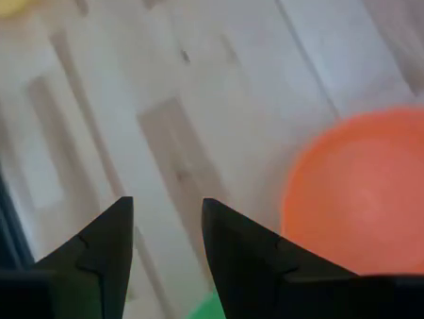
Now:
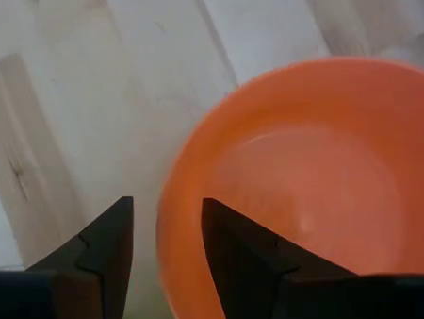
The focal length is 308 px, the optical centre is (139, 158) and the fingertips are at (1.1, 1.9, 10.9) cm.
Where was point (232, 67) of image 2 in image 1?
[328, 95]
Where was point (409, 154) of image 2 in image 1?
out of view
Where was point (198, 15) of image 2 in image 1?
[302, 61]
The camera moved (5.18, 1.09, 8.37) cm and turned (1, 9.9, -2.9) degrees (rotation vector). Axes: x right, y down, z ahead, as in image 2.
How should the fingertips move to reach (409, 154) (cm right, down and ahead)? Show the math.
Same point in image 1: out of view, so can't triangulate
Depth by eye ≈ 11.9 cm
Right of the camera ≈ 10.6 cm
Down from the camera ≈ -0.2 cm
Offset = (right, down, depth) - fingertips = (10.6, -0.2, 11.9) - (1.1, 1.9, 10.9) = (9.5, -2.1, 1.0) cm
Would the fingertips close on that exact spot? no
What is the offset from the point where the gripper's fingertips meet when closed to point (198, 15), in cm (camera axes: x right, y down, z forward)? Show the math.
Same point in image 1: (302, 61)
Lens distortion: small
Corrected for the turn = (302, 61) rotated by (-1, -9.9, 2.9) degrees = (242, 80)
Shift in y = 80 - 15 = 65 px
Pixels from centre = 80 - 158 = -78 px
Depth = (focal length × move down - pixels from centre × move ahead) / shift = (308 × 1.09 - (-78) × 8.37) / 65 = (335.72 - (-652.86)) / 65 = 988.58 / 65 = 15.2 cm
Right of the camera = (x - centre x) × depth / focal length = (198 - 139) × 15.2 / 308 = 2.9 cm
Down from the camera = (y - centre y) × depth / focal length = (15 - 158) × 15.2 / 308 = -7.1 cm
Offset = (right, down, depth) - fingertips = (2.9, -7.1, 15.2) - (1.1, 1.9, 10.9) = (1.8, -9.0, 4.3) cm
Would the fingertips close on that exact spot? no
